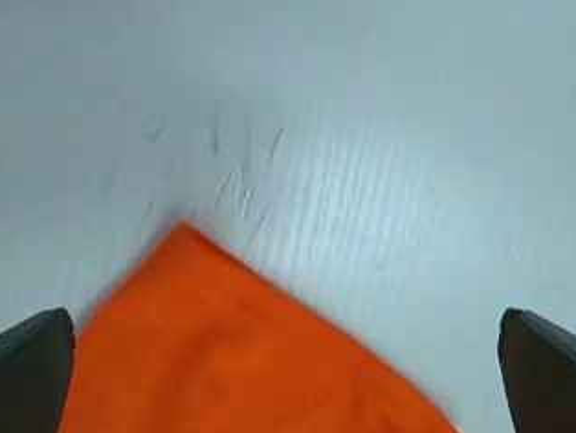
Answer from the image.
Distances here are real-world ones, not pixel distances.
Q: distance between the spot at pixel x=362, y=371 and the spot at pixel x=250, y=338? Round it.
5 centimetres
What distance separates the spot at pixel x=422, y=299 from the camera? Round it.
28 centimetres
what depth is the spot at pixel x=362, y=371 at
Round it.
28 centimetres
what depth is the spot at pixel x=558, y=355 at
Round it.
12 centimetres
